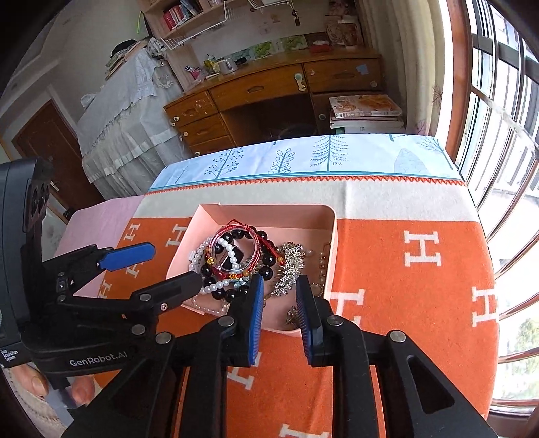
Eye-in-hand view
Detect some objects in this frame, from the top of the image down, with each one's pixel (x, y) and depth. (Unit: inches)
1. wooden desk: [344, 66]; 24.5 in
2. stacked book: [370, 113]; 21.7 in
3. white cloth cover: [129, 137]; 40.7 in
4. pink tray: [312, 226]; 9.3 in
5. white pearl bracelet: [227, 247]; 8.8 in
6. silver rhinestone jewelry: [293, 254]; 8.4 in

